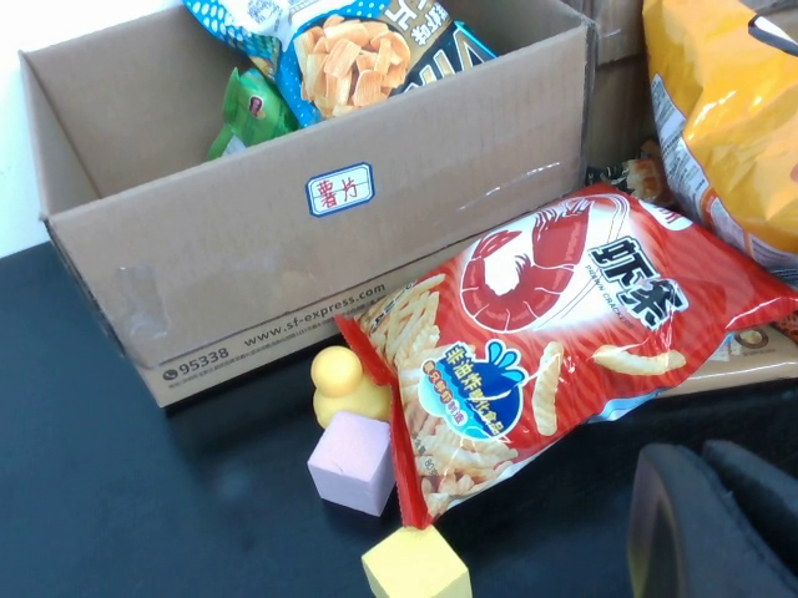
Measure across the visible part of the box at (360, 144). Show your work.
Real size ≈ 30.4 cm
Edges: (55, 241), (587, 73)
Size in pixels = √((587 - 55)² + (241 - 73)²) = 558 px
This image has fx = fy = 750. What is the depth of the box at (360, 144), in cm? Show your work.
Depth = focal length · real size / size in pixels = 750 · 30.4 / 558 = 40.9 cm
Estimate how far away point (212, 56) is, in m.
0.572
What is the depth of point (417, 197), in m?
0.441
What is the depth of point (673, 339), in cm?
36.1
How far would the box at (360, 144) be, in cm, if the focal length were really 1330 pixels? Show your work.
Depth = focal length · real size / size in pixels = 1330 · 30.4 / 558 = 72.5 cm
